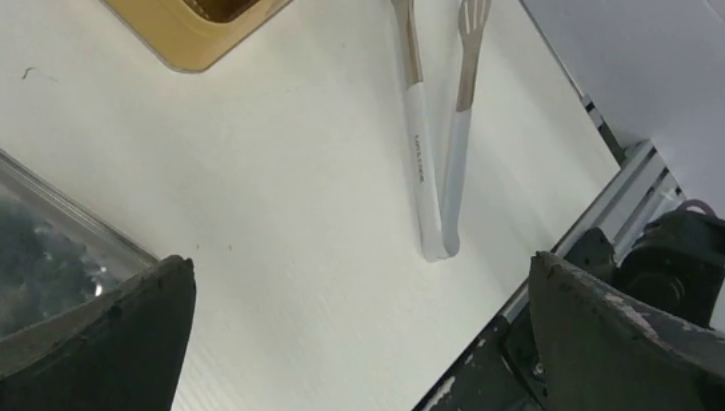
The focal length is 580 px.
How much further from the camera does the spot at pixel [487, 404] appear to be than the spot at pixel [125, 211]?
[A] 0.203 m [B] 0.104 m
B
Am I right that the spot at pixel [123, 204] is closer to the camera than the spot at pixel [449, 374], or not?
[A] Yes [B] No
A
Let me know the depth of the spot at pixel [401, 394].
[A] 0.398 m [B] 0.216 m [C] 0.736 m
A
Is the spot at pixel [247, 188] less than 0.71 m away from where the picture was taken?
[A] Yes [B] No
A
camera to the spot at pixel [239, 120] distance pls
[A] 0.391 m [B] 0.207 m [C] 0.109 m [D] 0.742 m
A
How far would I have to move to get from the spot at pixel [487, 404] to the spot at pixel [449, 374] in a straight line?
[A] 0.265 m [B] 0.038 m [C] 0.139 m [D] 0.073 m
B
